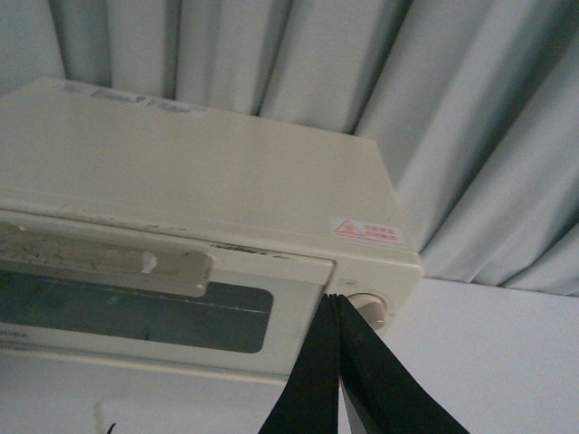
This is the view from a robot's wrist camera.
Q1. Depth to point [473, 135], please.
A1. About 41 cm from the camera.

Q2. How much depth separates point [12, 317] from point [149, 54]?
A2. My estimate is 6 cm.

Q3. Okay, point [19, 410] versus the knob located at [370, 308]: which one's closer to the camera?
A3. I'd say the knob located at [370, 308].

